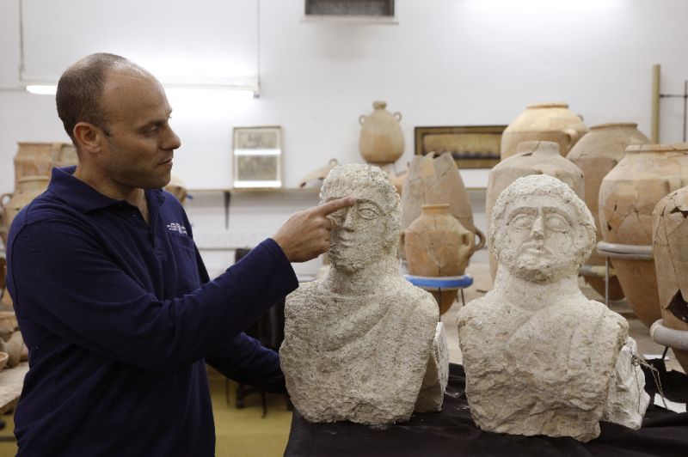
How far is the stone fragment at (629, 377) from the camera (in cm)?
236.7
